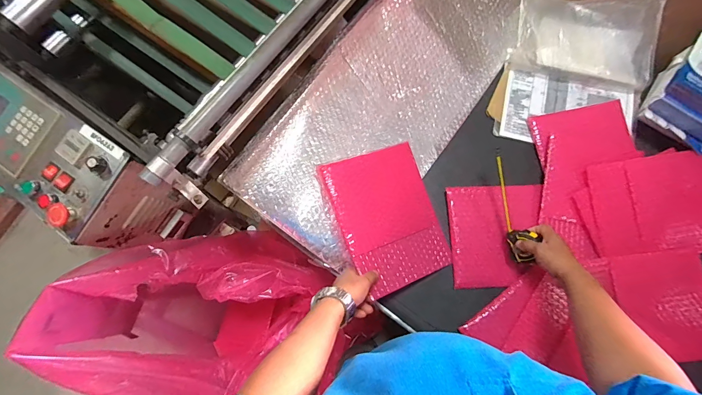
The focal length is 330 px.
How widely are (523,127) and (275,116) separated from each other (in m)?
0.53

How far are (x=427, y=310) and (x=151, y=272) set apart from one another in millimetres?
545

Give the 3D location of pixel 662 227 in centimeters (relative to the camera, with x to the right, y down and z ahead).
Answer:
(61.9, 5.9, 66.5)

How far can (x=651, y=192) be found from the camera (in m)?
0.66

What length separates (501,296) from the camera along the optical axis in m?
0.65

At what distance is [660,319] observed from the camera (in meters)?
0.63

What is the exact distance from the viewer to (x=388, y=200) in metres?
0.67

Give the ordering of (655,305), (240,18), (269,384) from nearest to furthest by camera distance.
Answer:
(269,384)
(240,18)
(655,305)

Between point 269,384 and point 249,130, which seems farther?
point 249,130

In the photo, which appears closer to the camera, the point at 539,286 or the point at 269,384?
the point at 269,384

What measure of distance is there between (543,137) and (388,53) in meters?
0.37

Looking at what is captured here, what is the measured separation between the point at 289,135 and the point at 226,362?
55.6 centimetres

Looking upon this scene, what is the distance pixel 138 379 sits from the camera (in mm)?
636

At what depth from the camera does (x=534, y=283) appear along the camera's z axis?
64.1 centimetres

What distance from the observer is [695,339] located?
0.61 m

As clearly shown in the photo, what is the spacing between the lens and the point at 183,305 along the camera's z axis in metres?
1.22

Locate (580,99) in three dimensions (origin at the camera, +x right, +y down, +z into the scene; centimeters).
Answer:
(51.4, -21.9, 75.0)

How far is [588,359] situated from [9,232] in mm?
1899

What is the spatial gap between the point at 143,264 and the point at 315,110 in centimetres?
44.2

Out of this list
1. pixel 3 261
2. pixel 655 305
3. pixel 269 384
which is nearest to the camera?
pixel 269 384

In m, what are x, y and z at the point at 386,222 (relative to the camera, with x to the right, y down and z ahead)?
(0.070, 0.050, 0.660)

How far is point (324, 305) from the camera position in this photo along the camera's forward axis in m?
0.48

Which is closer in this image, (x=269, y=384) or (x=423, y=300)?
(x=269, y=384)
